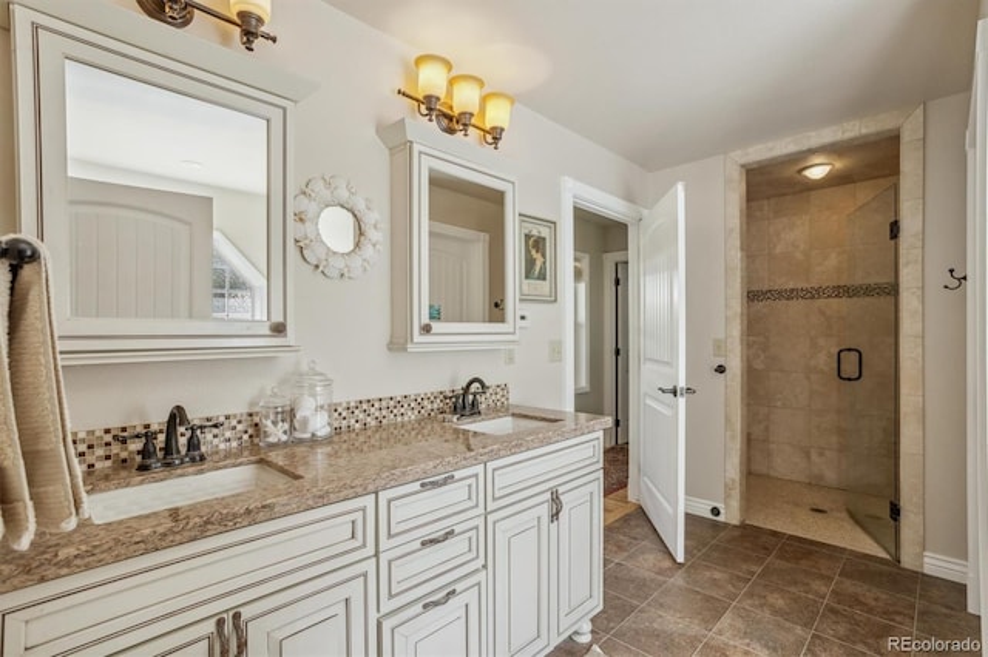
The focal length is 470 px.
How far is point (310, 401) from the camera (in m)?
1.57
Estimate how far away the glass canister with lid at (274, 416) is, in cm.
148.6
